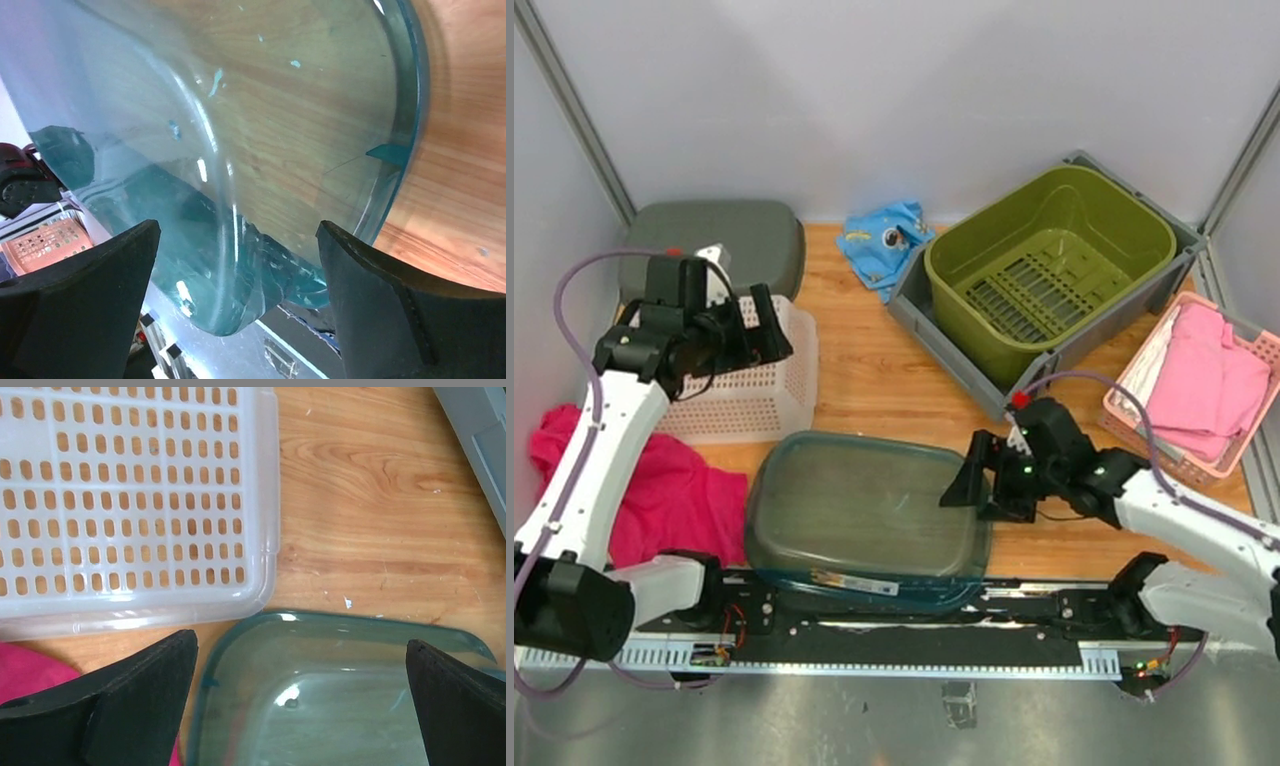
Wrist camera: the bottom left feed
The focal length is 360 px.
the large container at [324, 723] side relative to gripper (left/right) ... right
forward reach from the fingertips to the large container at [324, 723] (cm) ... 6.7
